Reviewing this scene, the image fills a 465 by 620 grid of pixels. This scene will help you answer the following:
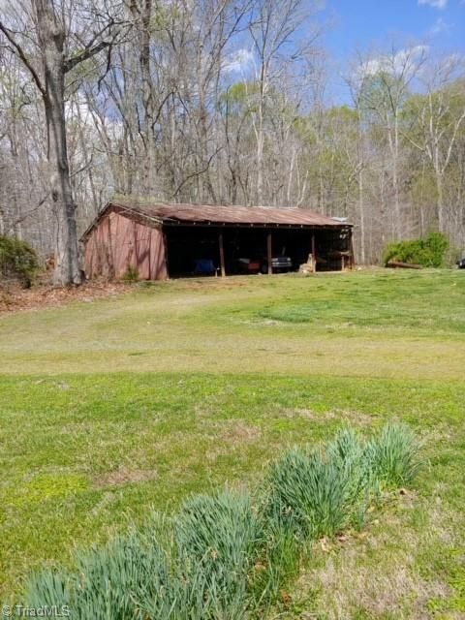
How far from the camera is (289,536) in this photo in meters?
2.14

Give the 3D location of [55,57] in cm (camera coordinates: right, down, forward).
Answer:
(-608, -869, 1680)

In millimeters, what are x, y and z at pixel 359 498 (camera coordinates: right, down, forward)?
(659, 974, 2523)

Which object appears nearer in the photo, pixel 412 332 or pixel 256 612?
pixel 256 612

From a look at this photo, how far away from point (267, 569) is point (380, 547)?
622 millimetres

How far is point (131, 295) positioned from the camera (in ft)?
55.8

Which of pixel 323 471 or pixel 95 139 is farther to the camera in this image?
pixel 95 139

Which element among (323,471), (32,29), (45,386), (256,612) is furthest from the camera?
(32,29)

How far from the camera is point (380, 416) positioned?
4.09 metres

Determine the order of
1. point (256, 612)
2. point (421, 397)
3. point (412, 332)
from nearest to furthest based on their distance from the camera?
point (256, 612), point (421, 397), point (412, 332)

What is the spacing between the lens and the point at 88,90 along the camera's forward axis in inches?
1193

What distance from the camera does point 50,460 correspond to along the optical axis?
3.46 metres

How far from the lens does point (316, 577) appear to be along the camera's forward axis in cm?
205

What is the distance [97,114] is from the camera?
3080cm

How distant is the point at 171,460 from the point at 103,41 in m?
18.0

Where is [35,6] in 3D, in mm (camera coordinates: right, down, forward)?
(-6595, -10161, 16328)

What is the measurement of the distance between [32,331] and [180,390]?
6898mm

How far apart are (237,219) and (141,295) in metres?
7.61

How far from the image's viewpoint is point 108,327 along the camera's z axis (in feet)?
35.4

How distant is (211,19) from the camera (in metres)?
29.6

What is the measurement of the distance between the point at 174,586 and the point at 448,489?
1814 millimetres

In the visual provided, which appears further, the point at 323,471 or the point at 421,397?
the point at 421,397

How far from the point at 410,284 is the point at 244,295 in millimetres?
5743
